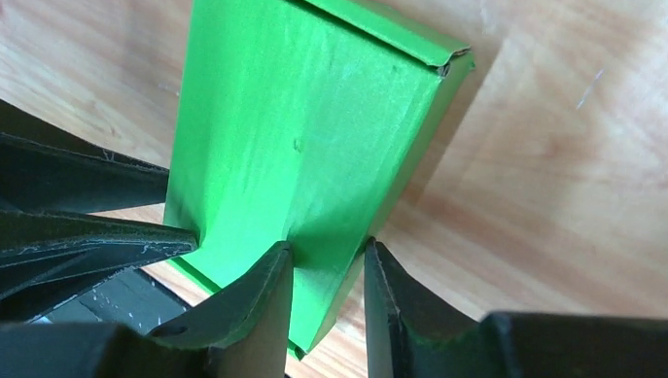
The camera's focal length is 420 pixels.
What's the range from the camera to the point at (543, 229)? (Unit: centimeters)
12.7 centimeters.
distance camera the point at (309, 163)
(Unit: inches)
Roughly 5.1 inches.
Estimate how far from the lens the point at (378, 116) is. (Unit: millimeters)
That's 114 millimeters.
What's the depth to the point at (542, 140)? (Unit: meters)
Close to 0.119 meters.
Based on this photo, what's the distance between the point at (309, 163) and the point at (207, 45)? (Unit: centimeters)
My estimate is 5.0 centimeters.
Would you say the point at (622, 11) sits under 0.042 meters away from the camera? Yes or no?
no
